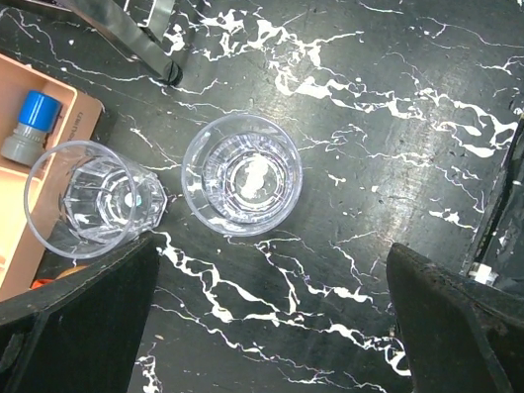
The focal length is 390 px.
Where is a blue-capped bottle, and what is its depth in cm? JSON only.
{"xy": [23, 146], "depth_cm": 33.7}
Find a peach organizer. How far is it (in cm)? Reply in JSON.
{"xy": [3, 251], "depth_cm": 34.2}
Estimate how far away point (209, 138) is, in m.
0.281
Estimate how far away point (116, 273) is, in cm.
11.2
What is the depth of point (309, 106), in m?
0.350
